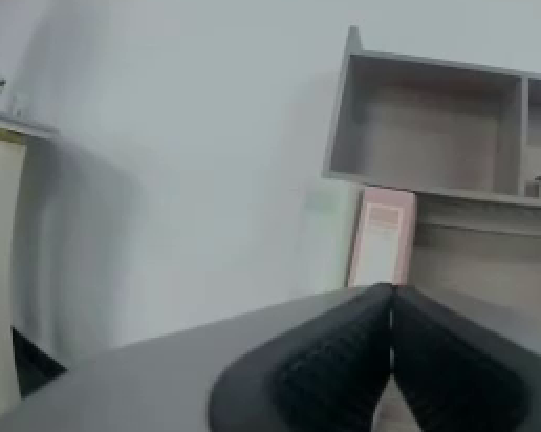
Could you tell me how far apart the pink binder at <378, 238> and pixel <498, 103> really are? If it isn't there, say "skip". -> 42 cm
